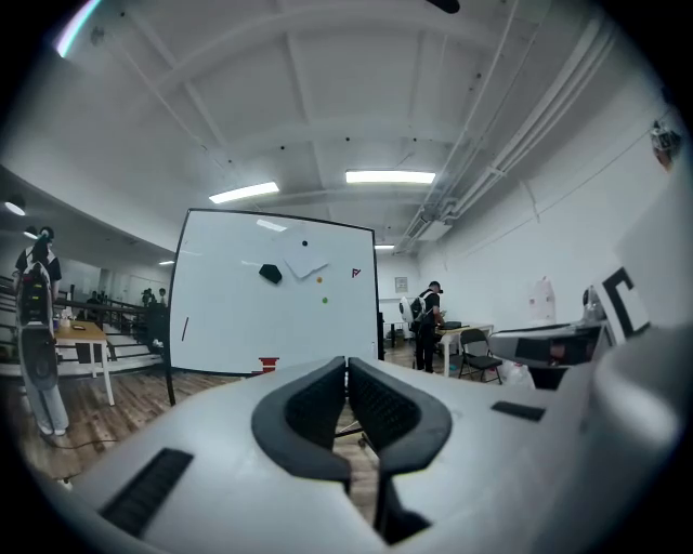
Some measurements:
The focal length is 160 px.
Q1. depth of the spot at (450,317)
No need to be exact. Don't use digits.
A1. three hundred fifty-nine centimetres

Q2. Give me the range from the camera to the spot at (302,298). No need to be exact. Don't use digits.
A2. eighty-eight centimetres

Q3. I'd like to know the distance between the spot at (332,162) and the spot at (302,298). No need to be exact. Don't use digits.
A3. two hundred eighty-two centimetres

